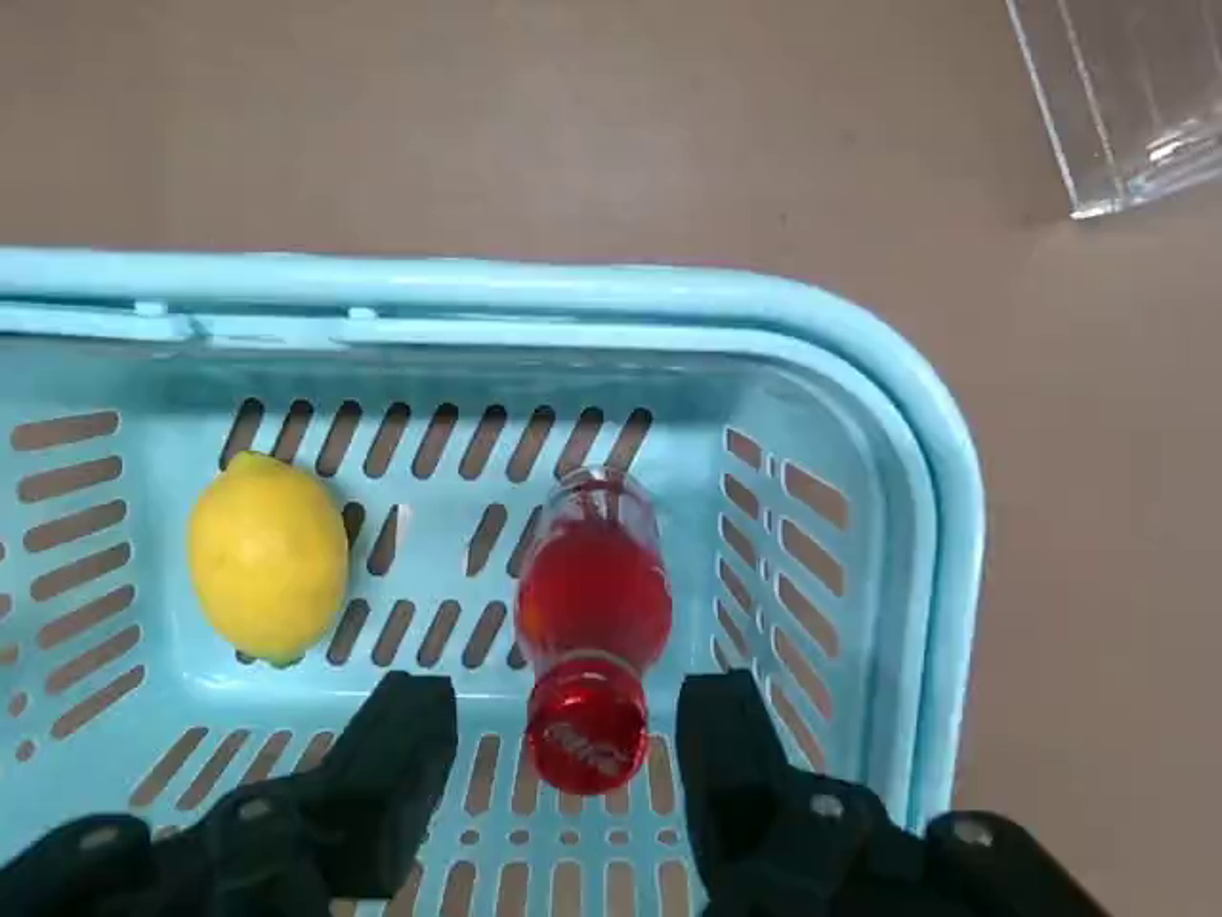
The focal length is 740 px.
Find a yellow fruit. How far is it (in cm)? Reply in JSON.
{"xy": [270, 558], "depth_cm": 28.6}
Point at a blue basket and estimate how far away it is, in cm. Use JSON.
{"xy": [898, 411], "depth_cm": 16.2}
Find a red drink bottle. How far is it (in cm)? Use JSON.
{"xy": [587, 631], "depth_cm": 20.2}
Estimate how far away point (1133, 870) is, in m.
0.391
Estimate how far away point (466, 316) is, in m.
0.155
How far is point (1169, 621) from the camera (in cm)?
36.3
